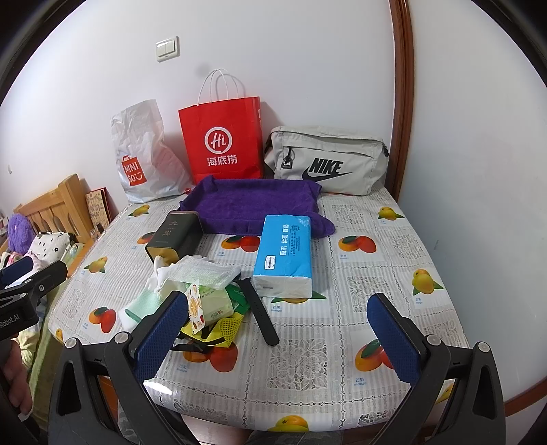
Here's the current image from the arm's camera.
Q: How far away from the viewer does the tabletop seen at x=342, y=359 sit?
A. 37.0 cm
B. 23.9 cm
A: B
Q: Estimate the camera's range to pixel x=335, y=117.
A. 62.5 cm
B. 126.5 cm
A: A
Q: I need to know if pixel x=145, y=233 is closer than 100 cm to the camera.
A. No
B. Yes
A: B
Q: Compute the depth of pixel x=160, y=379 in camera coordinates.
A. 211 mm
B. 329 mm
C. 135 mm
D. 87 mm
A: A
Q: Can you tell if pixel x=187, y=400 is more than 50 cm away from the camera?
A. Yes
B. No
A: B
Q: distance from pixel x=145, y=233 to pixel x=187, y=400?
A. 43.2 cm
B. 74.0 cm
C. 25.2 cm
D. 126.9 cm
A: A
